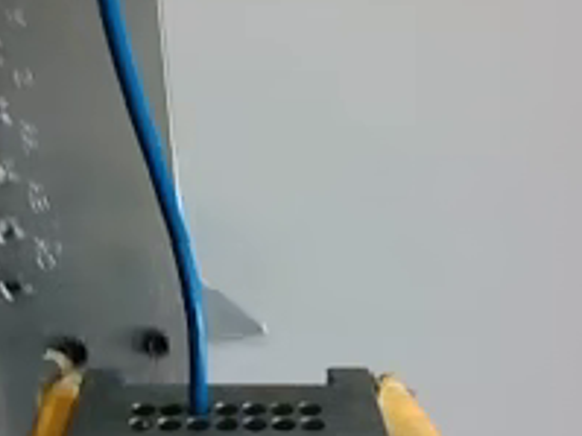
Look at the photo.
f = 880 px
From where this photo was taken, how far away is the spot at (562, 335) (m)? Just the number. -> 0.384
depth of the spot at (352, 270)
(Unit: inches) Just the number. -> 14.0
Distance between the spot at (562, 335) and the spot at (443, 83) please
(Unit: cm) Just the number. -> 11.9
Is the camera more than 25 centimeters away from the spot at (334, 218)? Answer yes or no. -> yes
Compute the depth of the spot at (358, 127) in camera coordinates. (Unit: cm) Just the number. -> 35.1
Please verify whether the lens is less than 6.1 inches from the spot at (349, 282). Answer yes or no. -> no
